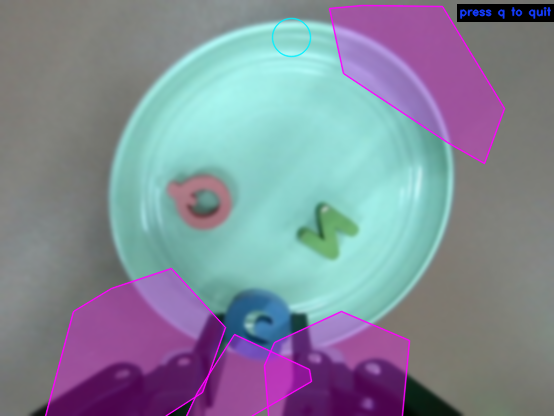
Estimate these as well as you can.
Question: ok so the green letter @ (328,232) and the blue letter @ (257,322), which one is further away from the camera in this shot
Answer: The green letter.

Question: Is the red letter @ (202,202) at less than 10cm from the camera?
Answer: No.

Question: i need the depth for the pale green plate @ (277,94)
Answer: About 19cm.

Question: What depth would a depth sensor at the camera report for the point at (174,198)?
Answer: About 19cm.

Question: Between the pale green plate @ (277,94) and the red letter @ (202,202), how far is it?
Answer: About 8cm.

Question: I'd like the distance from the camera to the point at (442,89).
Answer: About 21cm.

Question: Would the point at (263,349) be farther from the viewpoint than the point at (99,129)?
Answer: No.

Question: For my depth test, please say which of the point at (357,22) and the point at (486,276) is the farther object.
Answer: The point at (486,276).

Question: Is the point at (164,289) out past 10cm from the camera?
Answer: Yes.

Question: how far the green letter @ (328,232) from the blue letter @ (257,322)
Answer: About 9cm.

